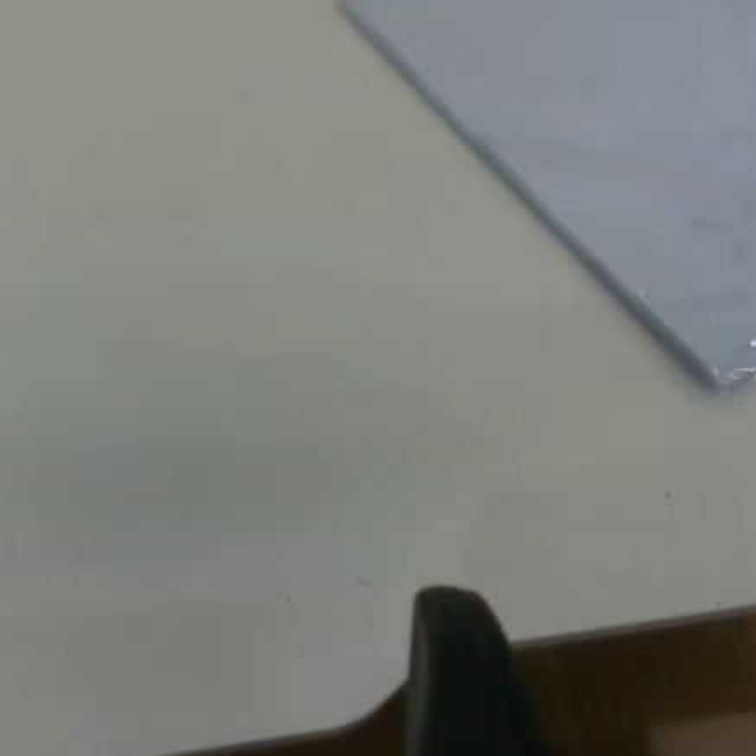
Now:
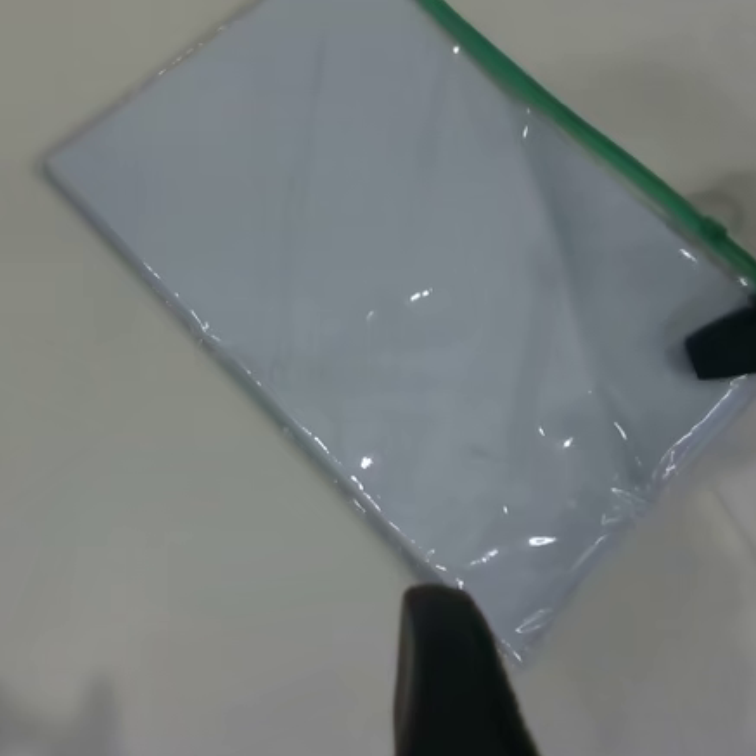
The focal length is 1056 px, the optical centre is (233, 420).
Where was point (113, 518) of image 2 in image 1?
[364, 244]
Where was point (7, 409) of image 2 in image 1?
[291, 161]
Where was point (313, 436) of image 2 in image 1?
[548, 203]
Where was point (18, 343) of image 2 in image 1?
[305, 119]
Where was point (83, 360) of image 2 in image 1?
[355, 134]
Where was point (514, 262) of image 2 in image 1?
out of view
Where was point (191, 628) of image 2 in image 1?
[420, 330]
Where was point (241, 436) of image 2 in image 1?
[482, 198]
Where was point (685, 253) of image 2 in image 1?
out of view
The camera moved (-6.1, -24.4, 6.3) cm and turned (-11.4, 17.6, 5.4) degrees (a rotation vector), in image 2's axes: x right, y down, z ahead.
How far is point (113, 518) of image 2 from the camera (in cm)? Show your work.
In image 1: (364, 244)
Lens distortion: small
Without the rotation = (364, 244) rotated by (11.4, -17.6, -5.4) degrees = (5, 16)
Disparity in y = 16 - 518 = -502 px
Pixels from centre = 16 - 420 = -404 px
Depth = (focal length * move down - pixels from centre * move ahead) / disparity = (1056 * (-24.4) - (-404) * 6.3) / (-502) = (-25766.4 - (-2545.2)) / (-502) = -23221.2 / (-502) = 46.3 cm
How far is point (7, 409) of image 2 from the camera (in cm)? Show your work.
In image 1: (291, 161)
Lens distortion: small
Without the rotation = (291, 161) rotated by (11.4, -17.6, -5.4) degrees = (-87, -81)
Disparity in y = -81 - 409 = -490 px
Pixels from centre = -81 - 420 = -501 px
Depth = (focal length * move down - pixels from centre * move ahead) / disparity = (1056 * (-24.4) - (-501) * 6.3) / (-490) = (-25766.4 - (-3156.3)) / (-490) = -22610.1 / (-490) = 46.1 cm
